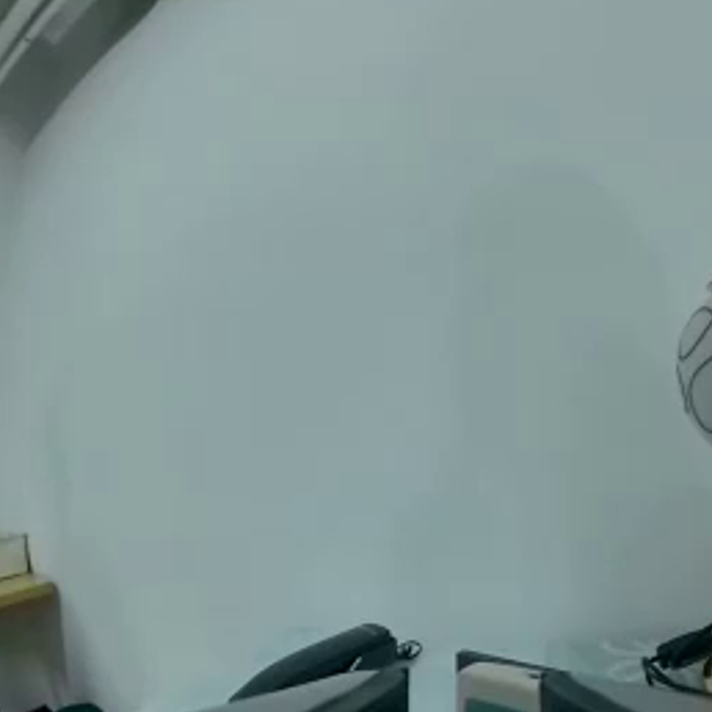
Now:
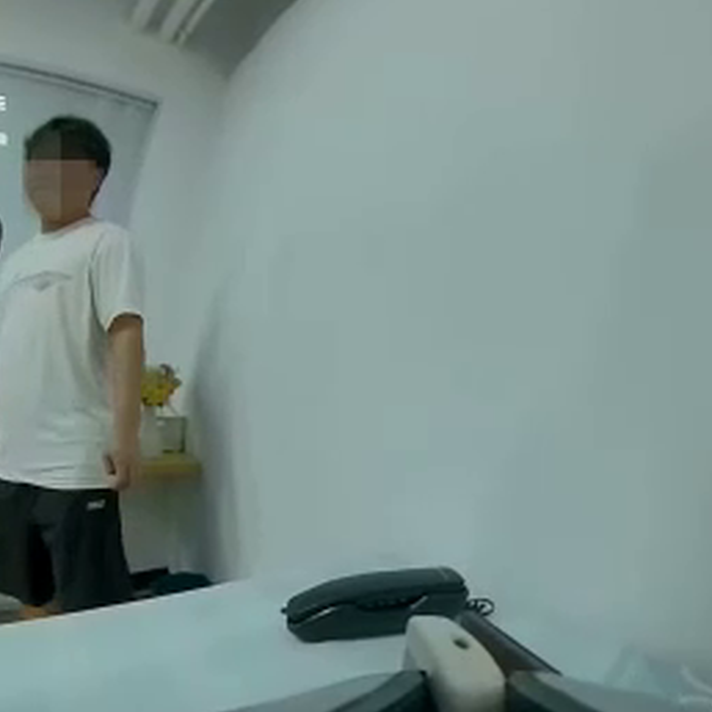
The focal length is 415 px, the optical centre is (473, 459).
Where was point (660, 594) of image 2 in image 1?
[563, 589]
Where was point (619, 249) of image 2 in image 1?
[457, 297]
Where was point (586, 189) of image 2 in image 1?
[418, 245]
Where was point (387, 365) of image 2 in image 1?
[247, 440]
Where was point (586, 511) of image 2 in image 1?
[478, 536]
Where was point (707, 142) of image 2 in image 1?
[521, 192]
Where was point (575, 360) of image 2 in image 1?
[436, 403]
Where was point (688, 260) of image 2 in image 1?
[519, 299]
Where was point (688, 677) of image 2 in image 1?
[609, 648]
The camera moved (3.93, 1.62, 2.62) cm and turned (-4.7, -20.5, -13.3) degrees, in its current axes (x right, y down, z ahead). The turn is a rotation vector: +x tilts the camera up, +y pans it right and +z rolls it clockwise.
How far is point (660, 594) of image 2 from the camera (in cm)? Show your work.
Same point in image 1: (563, 589)
Lens distortion: too large to triangulate
Depth: about 41.4 cm
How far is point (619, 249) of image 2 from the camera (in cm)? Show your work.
Same point in image 1: (457, 297)
Lens distortion: too large to triangulate
Depth: about 43.6 cm
